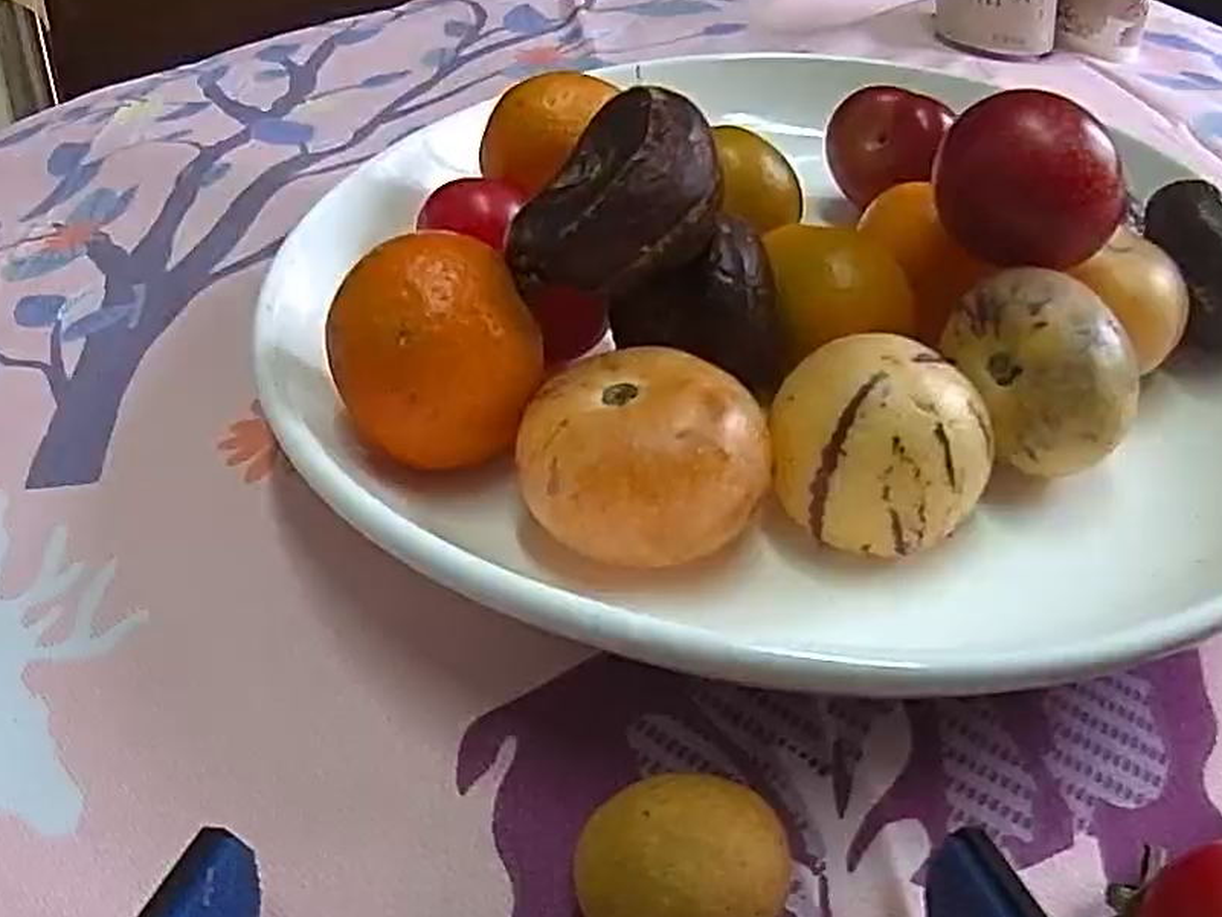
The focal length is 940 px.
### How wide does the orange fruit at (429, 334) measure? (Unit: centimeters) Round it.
Approximately 4 centimeters.

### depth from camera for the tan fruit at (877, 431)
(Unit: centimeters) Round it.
Approximately 14 centimeters.

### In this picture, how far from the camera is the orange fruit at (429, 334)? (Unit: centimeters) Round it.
Approximately 15 centimeters.

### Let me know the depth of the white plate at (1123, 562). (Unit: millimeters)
Approximately 157 millimeters.

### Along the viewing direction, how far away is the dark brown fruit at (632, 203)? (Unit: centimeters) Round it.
Approximately 15 centimeters.

